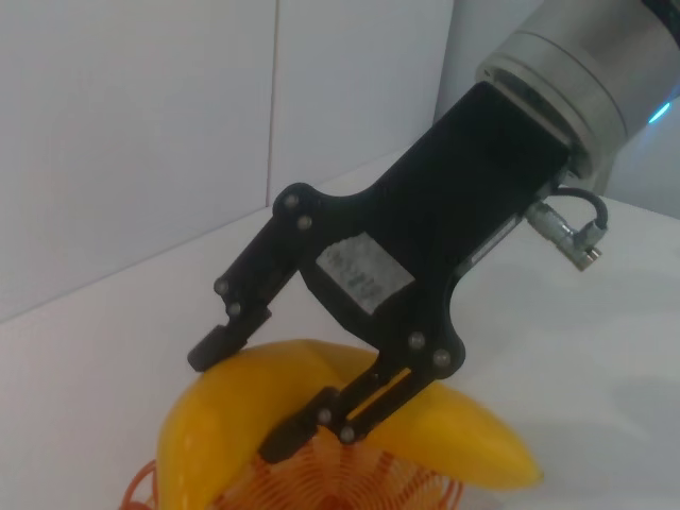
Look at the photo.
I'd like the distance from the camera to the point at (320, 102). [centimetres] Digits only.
69.6
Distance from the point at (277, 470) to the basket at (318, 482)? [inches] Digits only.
0.9
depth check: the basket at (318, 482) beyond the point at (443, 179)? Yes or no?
Yes.
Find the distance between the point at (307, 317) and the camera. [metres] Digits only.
0.511
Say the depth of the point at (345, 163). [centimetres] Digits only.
78.5
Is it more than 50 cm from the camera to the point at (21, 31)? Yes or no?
No.
